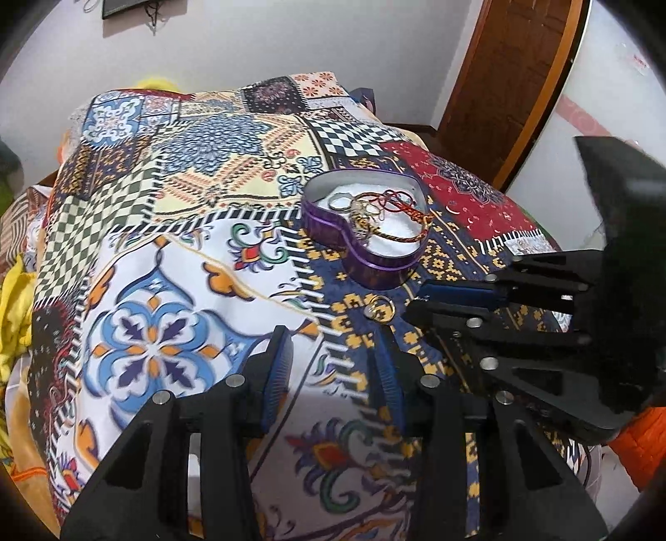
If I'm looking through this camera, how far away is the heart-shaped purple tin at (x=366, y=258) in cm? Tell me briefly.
Roughly 15.7cm.
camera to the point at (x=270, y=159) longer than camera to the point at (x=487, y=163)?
No.
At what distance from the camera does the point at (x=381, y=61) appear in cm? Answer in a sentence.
That's 121.9cm.
